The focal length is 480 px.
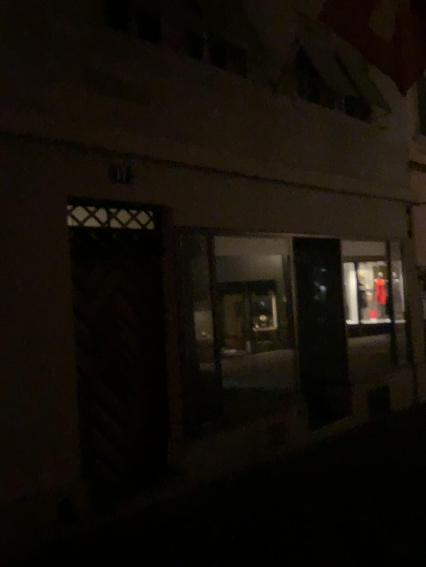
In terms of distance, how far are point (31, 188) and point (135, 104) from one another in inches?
47.4

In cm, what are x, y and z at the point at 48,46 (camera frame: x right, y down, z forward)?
(-118, -167, 346)

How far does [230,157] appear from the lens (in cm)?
473

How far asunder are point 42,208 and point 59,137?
1.74 feet

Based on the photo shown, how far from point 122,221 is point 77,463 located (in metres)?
1.98

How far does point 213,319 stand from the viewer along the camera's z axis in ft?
14.8

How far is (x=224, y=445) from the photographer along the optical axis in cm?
450

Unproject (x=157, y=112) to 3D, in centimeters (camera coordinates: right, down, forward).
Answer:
(-47, -142, 412)

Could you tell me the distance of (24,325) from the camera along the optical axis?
10.7 ft

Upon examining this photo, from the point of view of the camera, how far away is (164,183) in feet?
13.7

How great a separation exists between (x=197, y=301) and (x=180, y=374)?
677 millimetres

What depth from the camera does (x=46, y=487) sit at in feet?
10.9

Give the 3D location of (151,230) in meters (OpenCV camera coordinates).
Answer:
(-0.56, -0.43, 4.34)

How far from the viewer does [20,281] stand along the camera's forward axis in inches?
128

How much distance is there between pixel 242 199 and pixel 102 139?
167 cm

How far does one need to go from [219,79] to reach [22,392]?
11.2 ft

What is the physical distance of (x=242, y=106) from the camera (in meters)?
4.97

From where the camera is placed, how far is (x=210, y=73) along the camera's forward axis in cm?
464
